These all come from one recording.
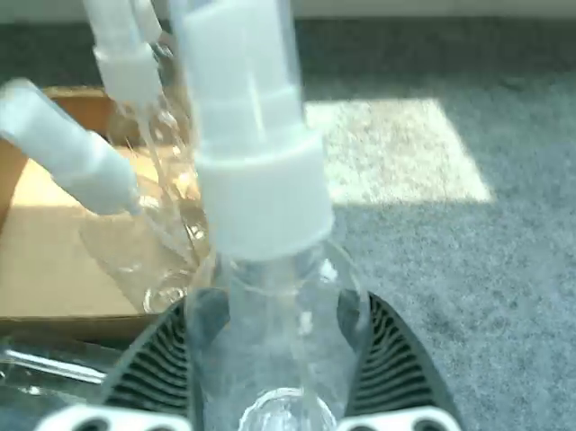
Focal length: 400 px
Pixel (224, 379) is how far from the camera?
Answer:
9.6 centimetres.
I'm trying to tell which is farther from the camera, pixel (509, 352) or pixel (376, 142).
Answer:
Pixel (376, 142).
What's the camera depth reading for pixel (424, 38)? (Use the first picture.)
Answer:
38.3 centimetres.
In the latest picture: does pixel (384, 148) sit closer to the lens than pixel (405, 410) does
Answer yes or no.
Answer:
No.
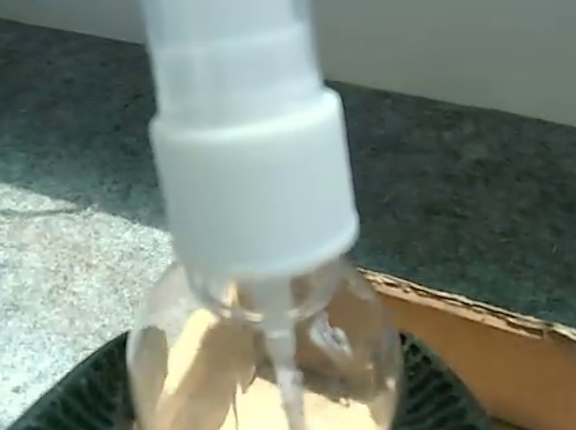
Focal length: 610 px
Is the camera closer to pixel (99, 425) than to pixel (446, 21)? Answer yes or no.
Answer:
Yes.
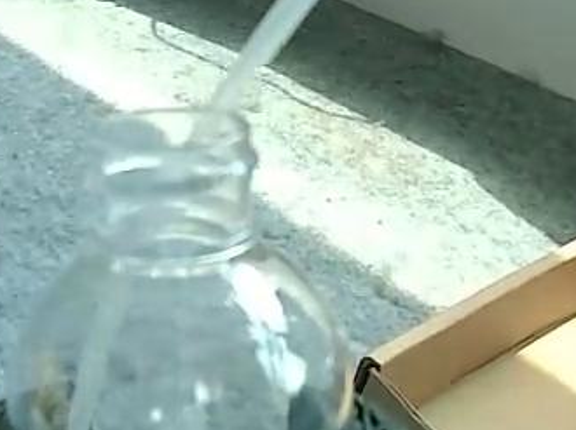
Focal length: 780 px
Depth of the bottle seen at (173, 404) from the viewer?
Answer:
10.8 centimetres.
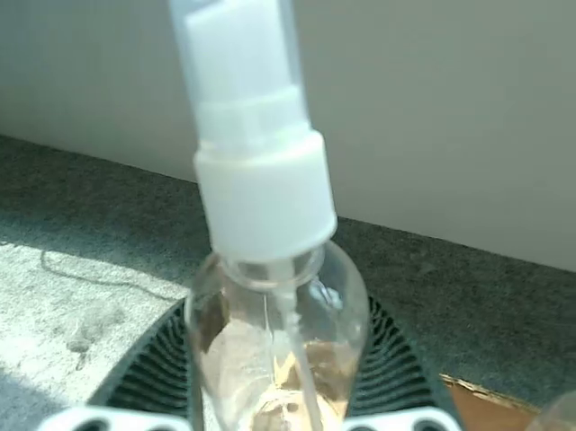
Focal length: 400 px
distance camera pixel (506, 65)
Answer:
22.5 centimetres.
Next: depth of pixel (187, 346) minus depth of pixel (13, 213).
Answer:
-26.1 centimetres.
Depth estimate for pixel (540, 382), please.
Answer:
22.8 centimetres.
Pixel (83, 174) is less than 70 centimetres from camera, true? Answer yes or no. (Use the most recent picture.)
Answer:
Yes.
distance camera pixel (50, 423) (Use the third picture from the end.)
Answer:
9.0 centimetres.
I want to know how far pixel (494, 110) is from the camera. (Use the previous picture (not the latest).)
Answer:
44.2 centimetres.
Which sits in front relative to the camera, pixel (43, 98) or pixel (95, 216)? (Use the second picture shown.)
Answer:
Pixel (95, 216).
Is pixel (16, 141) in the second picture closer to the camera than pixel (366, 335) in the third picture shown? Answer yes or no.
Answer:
Yes.
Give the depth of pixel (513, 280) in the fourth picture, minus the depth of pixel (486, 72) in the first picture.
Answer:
-7.7 centimetres.
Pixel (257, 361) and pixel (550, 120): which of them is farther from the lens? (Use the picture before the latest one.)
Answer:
Pixel (550, 120).
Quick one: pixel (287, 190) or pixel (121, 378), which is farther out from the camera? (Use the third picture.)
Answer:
Pixel (287, 190).
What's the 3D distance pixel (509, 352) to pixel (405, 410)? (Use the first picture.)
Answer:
18.9 centimetres.
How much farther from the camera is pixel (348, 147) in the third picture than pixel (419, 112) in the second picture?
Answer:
12.5 centimetres.
